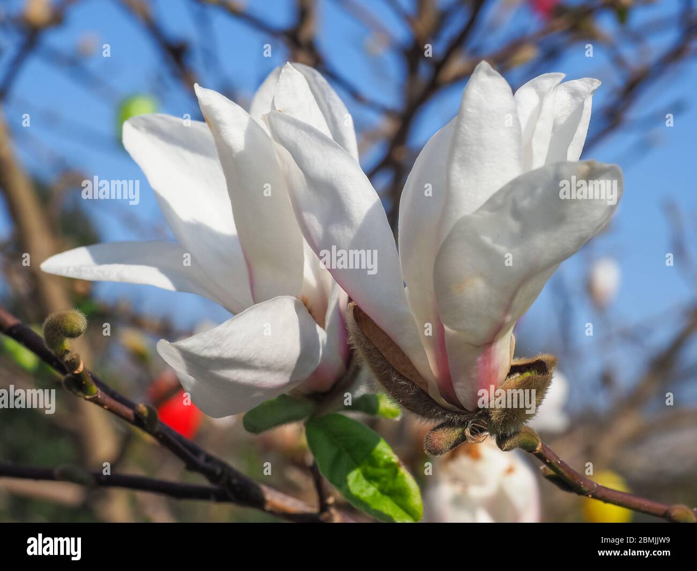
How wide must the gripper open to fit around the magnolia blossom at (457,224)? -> around 8.1 centimeters
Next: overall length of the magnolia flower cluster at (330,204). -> around 14.8 centimeters
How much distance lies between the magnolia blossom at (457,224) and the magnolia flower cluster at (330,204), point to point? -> around 3.3 centimeters
